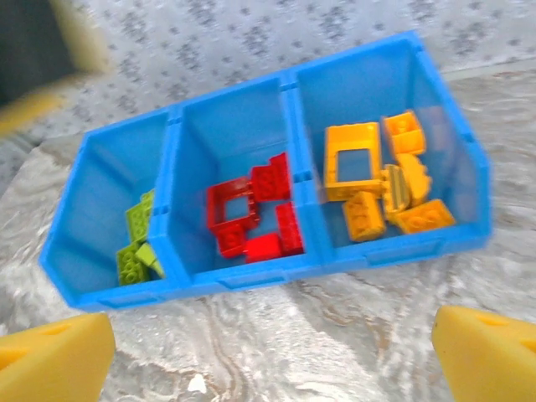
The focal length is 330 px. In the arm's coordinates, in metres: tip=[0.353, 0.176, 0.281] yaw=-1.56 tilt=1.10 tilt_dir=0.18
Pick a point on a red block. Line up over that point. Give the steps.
Red block: pixel (263, 247)
Spot straight below the gripper: (364, 400)
Offset right in the picture: about -0.081 m
Offset up in the picture: about 0.151 m
Picture right, in the arm's axes = (cos(yaw), sin(yaw)) = (cos(-1.56), sin(-1.56)) = (0.011, -1.000)
Picture up, in the arm's axes = (-sin(yaw), cos(yaw)) = (1.000, 0.011)
Move = offset right * picture right + offset up * picture up = -0.081 * (0.011, -1.000) + 0.151 * (1.000, 0.011) = (0.150, 0.083) m
Goal = tip + move = (0.353, 0.176) + (0.150, 0.083) = (0.503, 0.259) m
Distance to move = sqrt(0.150^2 + 0.083^2) = 0.171 m
Lined up to begin with (within 0.02 m)? 0.171 >= 0.02, so no
